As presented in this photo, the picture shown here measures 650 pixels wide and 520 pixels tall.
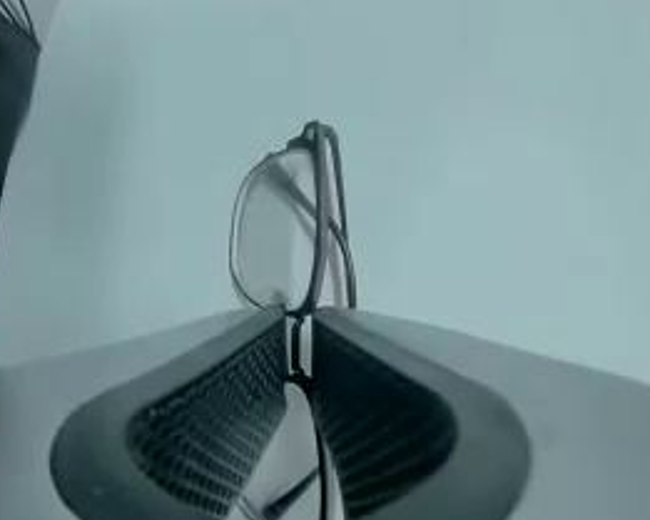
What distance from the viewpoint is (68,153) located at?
0.148 meters

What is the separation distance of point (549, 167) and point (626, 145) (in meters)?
0.044

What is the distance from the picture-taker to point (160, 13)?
0.511ft

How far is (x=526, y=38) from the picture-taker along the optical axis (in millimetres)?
147

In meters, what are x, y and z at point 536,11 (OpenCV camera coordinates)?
(0.112, -0.117, 0.148)

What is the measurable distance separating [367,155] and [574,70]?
110 millimetres

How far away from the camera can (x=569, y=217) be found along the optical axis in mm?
138

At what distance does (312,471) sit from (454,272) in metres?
0.085

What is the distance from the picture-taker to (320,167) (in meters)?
0.143

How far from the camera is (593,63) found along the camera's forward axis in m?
0.144

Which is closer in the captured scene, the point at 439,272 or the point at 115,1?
the point at 439,272

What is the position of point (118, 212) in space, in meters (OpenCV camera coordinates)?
(-0.085, -0.016, 0.144)

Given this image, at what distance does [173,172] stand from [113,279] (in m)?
0.049

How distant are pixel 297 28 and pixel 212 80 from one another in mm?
48

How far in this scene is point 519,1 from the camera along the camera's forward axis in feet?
0.490

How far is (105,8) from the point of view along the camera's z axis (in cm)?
15.8

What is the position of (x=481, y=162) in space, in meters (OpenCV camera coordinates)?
(0.063, -0.036, 0.141)

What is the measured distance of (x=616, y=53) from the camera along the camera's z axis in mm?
144

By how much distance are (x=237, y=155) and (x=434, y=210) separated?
3.16 inches
